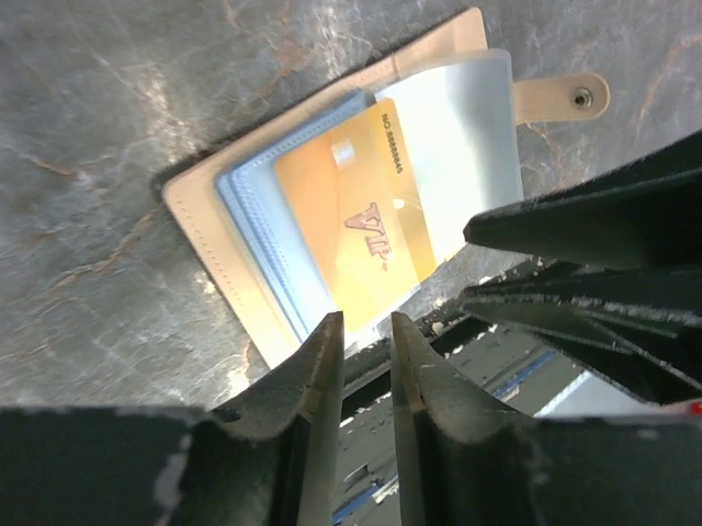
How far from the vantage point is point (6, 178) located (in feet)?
0.423

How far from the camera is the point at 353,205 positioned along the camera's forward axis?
0.605ft

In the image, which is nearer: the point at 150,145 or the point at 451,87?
the point at 150,145

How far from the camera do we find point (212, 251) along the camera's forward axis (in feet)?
0.541

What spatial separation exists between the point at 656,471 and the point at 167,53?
155 mm

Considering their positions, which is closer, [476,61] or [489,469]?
[489,469]

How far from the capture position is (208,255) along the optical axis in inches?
6.51

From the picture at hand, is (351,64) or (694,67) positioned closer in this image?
(351,64)

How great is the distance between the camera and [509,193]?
0.218 metres

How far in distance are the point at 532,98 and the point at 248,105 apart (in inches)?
5.64

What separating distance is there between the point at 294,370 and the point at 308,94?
0.375 ft

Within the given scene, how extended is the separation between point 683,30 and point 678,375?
0.319 metres

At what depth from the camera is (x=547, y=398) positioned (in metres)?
0.378

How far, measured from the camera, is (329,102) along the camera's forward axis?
178 mm

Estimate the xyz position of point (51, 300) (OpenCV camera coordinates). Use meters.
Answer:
(-0.089, 0.011, 0.144)

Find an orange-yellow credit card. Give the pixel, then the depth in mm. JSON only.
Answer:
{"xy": [355, 218], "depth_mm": 187}

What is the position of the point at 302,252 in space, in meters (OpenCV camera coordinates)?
(-0.018, -0.004, 0.179)

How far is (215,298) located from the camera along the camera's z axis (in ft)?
0.580
